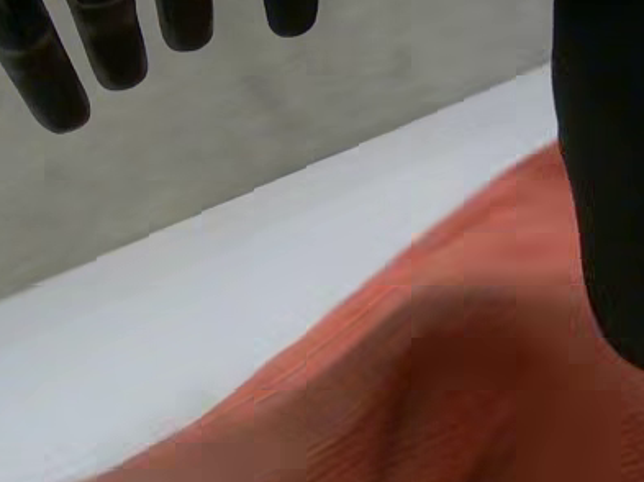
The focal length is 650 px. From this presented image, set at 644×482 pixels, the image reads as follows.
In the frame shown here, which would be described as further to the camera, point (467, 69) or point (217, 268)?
point (467, 69)

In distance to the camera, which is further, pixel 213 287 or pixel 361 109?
pixel 361 109

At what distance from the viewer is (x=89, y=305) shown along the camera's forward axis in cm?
54.5

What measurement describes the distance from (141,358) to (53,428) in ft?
0.258

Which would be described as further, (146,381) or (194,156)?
(194,156)

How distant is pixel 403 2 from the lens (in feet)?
2.466

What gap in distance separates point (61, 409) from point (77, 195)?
30.2cm

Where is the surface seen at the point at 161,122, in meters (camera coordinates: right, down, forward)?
(-0.170, -0.125, 0.681)

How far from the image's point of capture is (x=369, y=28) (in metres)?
0.744

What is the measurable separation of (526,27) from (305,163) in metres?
0.337

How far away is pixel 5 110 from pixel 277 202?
0.280 m

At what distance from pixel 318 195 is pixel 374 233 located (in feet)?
0.358

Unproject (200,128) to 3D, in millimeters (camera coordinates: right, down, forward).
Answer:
(-131, -121, 698)

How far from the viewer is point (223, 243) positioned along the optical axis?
598 millimetres

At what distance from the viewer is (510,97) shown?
0.775m

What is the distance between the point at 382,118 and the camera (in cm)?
77.5

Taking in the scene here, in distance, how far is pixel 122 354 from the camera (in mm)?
469

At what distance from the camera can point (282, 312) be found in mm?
479

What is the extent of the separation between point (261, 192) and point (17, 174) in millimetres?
246

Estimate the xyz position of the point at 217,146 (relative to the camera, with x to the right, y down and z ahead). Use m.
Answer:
(-0.115, -0.103, 0.709)

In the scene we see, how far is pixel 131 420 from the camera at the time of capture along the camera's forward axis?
403 mm
